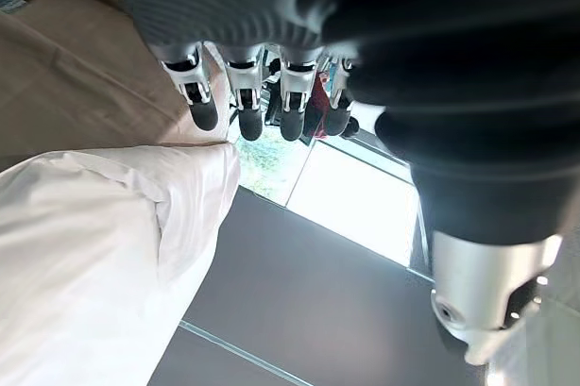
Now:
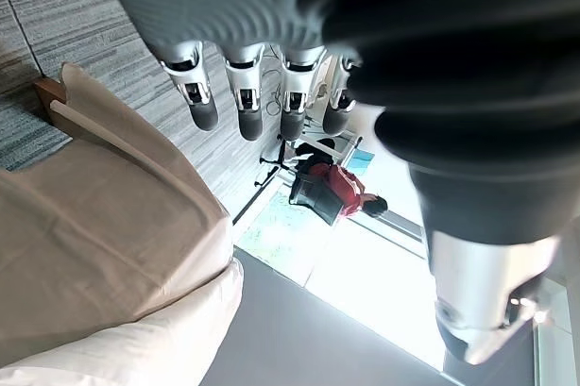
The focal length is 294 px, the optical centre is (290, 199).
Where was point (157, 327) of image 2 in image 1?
[182, 152]
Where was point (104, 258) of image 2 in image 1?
[115, 92]
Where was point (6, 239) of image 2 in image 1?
[8, 71]
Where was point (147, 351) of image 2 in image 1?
[178, 168]
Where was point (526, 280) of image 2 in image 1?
on the gripper
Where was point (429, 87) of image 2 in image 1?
on the gripper
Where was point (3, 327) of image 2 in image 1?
[30, 144]
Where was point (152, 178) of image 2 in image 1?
hidden
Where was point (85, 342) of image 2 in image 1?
[121, 148]
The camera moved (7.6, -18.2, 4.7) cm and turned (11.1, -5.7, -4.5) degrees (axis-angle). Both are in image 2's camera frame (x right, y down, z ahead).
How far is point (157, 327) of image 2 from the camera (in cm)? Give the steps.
Match in image 1: (182, 152)
Lens distortion: small
Without the rotation = (182, 152) rotated by (-11.1, 5.7, 4.5) degrees = (217, 203)
Disparity in y = 203 - 327 = -124 px
Pixels from centre = 203 - 199 = 4 px
Depth = (focal length × move down - pixels from centre × move ahead) / disparity = (294 × (-18.2) - 4 × 4.7) / (-124) = (-5350.8 - 18.8) / (-124) = -5369.6 / (-124) = 43.3 cm
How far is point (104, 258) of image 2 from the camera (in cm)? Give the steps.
Match in image 1: (115, 92)
Lens distortion: small
Without the rotation = (115, 92) rotated by (-11.1, 5.7, 4.5) degrees = (166, 146)
Disparity in y = 146 - 258 = -112 px
Pixels from centre = 146 - 199 = -53 px
Depth = (focal length × move down - pixels from centre × move ahead) / disparity = (294 × (-18.2) - (-53) × 4.7) / (-112) = (-5350.8 - (-249.1)) / (-112) = -5101.7 / (-112) = 45.6 cm
